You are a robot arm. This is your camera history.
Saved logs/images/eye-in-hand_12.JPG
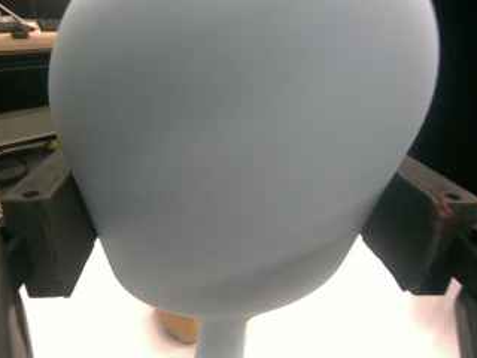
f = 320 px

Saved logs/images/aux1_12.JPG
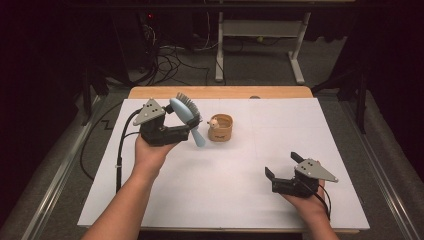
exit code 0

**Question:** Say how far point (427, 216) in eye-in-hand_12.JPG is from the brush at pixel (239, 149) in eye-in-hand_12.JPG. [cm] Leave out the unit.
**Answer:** 4.8

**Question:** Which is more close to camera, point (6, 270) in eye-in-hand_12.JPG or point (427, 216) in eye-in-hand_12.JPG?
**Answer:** point (6, 270) in eye-in-hand_12.JPG

